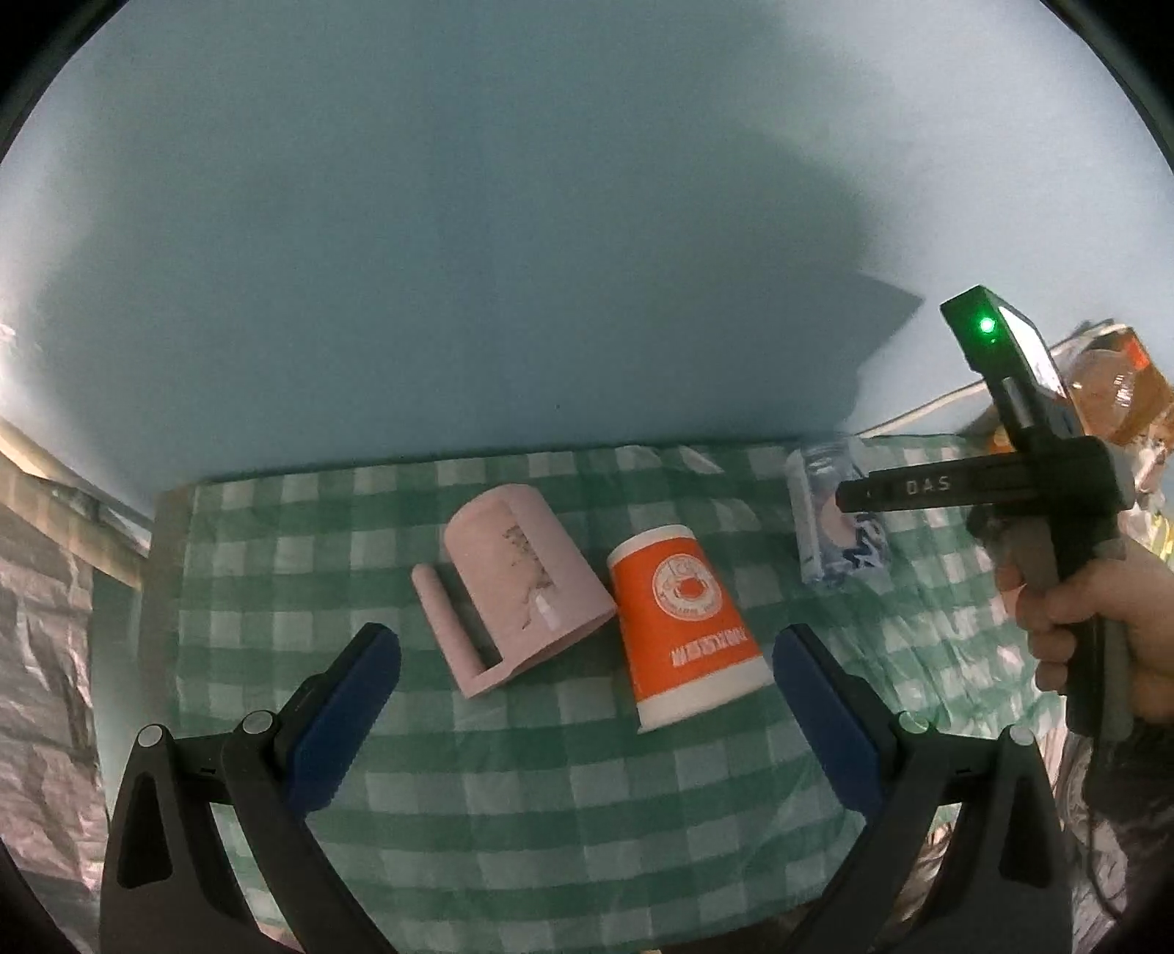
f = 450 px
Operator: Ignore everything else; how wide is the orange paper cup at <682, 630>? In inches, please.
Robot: 2.6
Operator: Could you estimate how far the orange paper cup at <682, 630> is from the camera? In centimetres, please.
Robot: 22.3
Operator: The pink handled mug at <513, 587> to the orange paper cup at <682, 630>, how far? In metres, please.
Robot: 0.091
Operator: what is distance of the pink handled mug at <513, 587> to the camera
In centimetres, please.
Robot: 22.9
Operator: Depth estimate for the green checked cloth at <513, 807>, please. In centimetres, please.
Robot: 23.4
